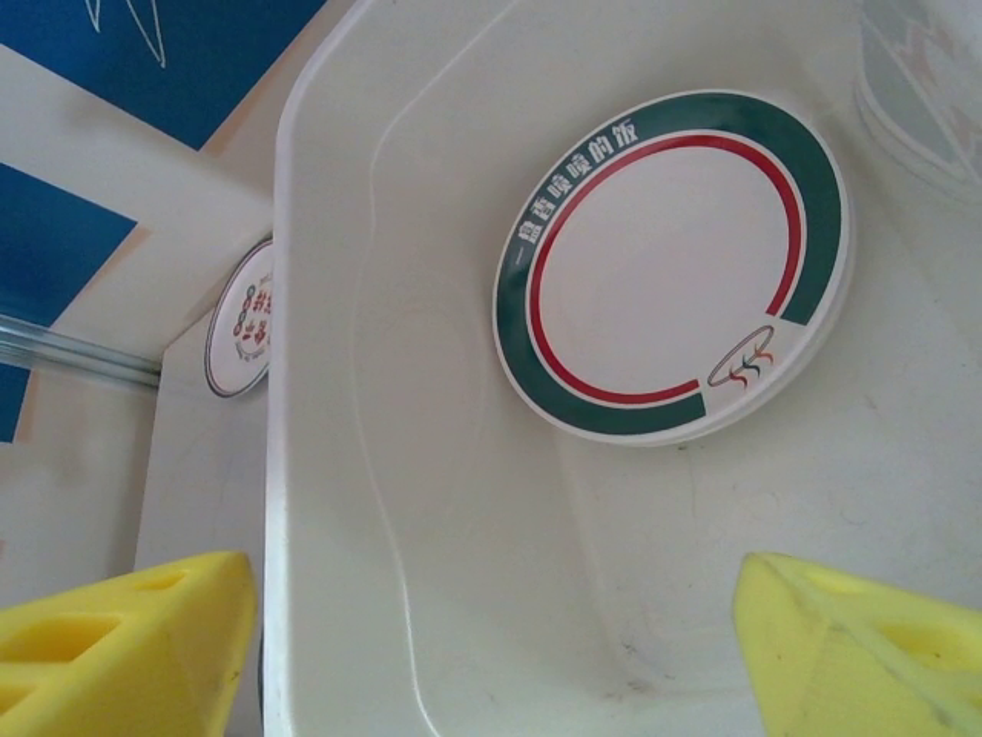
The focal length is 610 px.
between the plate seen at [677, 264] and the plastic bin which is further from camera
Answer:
The plate.
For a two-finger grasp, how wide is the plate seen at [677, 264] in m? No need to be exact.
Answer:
0.17 meters.
